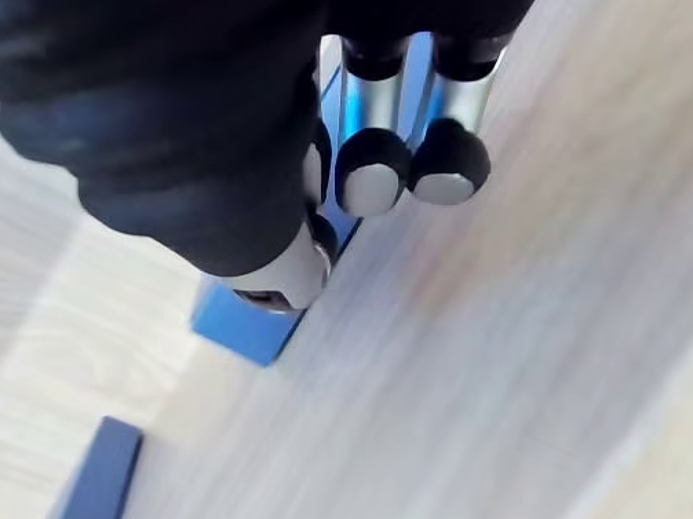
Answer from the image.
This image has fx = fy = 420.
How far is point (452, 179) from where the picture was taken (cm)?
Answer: 11.5 centimeters
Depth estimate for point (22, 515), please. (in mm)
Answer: 346 millimeters
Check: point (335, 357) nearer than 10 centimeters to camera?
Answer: no
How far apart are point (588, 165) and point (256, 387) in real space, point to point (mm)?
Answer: 172 millimeters
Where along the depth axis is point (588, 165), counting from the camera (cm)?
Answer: 10.3 centimeters
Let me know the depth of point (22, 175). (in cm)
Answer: 31.1 centimeters
